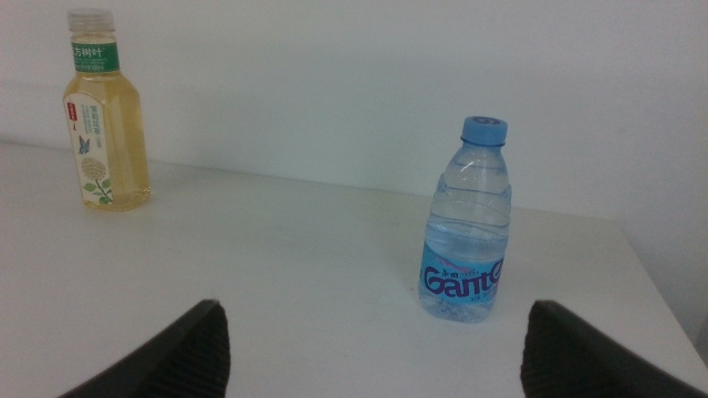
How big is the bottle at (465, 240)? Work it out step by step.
Physical span ≈ 16.5 cm
Opposite edges: (454, 319), (483, 117)
Span in the image = √((483 - 454)² + (319 - 117)²) = 204 px
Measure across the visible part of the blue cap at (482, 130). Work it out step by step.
Physical span ≈ 2.9 cm
Opposite edges: (464, 127), (505, 134)
Span in the image = √((505 - 464)² + (134 - 127)²) = 42 px
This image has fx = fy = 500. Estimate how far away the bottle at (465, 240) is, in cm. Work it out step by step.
Depth = focal length × physical span / span in the image = 500 × 16.5 / 204 = 40.4 cm
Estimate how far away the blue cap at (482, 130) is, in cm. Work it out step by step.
Depth = focal length × physical span / span in the image = 500 × 2.9 / 42 = 34.5 cm
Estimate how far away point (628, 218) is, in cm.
62.1
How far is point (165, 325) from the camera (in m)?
0.389
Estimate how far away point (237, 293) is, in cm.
43.3
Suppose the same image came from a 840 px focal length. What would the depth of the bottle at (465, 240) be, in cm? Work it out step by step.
Depth = focal length × physical span / span in the image = 840 × 16.5 / 204 = 67.9 cm
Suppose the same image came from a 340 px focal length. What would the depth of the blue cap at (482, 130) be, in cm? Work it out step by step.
Depth = focal length × physical span / span in the image = 340 × 2.9 / 42 = 23.5 cm
